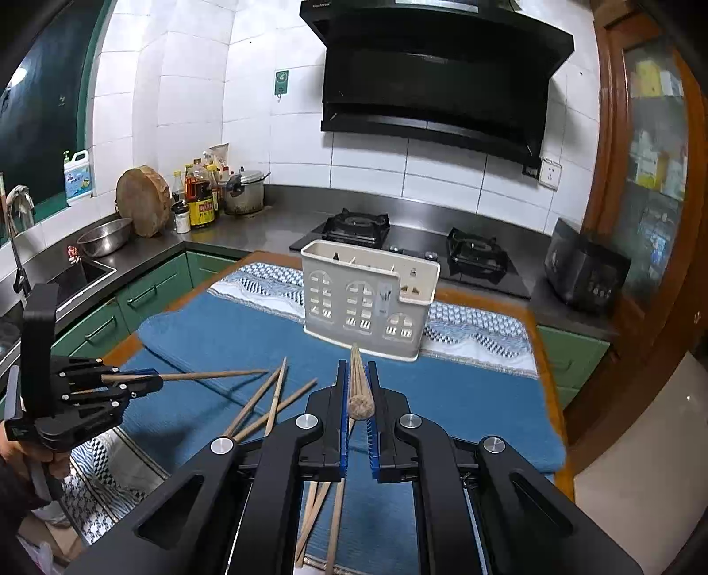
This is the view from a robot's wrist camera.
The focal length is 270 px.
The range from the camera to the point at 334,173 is 1125mm.
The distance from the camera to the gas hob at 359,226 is 915mm.
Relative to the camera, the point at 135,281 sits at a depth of 685mm.
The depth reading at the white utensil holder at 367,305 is 380mm.
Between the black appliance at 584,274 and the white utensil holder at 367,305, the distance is 701mm.
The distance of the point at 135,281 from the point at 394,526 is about 945mm.
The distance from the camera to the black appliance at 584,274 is 586mm.
